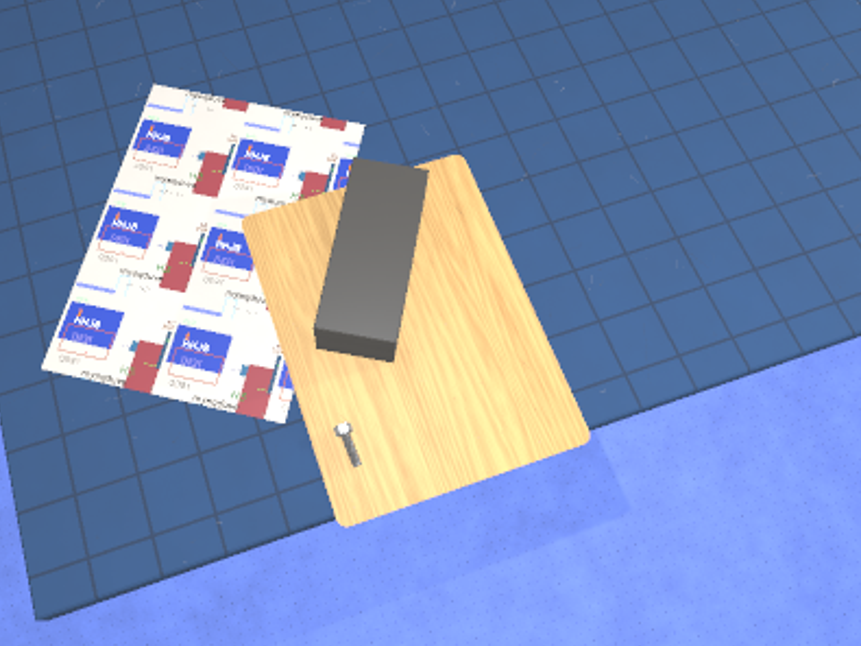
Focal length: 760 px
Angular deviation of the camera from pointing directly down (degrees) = 22°
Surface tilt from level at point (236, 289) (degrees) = 0°
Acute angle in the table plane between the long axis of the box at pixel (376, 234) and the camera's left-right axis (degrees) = 81°
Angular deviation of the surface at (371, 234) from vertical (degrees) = 90°
